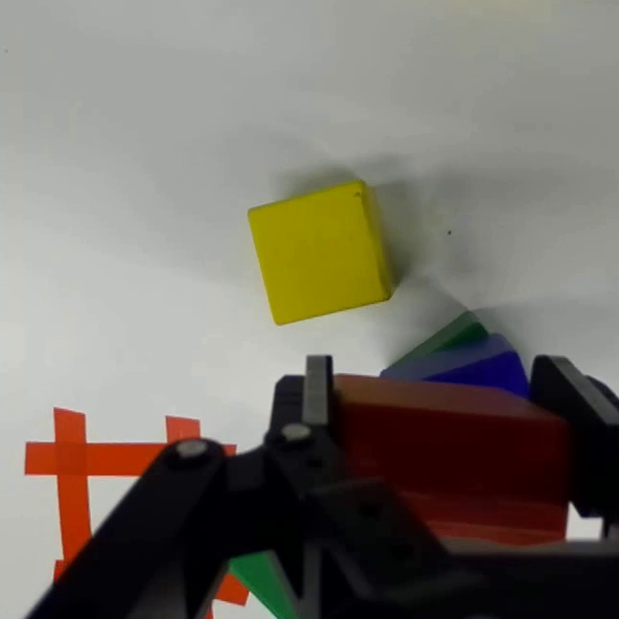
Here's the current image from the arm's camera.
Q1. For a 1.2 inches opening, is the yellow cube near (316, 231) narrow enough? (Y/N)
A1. N

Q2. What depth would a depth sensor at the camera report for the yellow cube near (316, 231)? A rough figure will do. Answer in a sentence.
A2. The camera sees the yellow cube near (316, 231) at a depth of 10 inches.

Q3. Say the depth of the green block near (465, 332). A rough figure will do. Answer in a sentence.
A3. Measured from the camera, the green block near (465, 332) is 10 inches away.

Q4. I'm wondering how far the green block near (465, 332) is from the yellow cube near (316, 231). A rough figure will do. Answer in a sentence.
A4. A string stretched from the yellow cube near (316, 231) to the green block near (465, 332) would measure 3 inches.

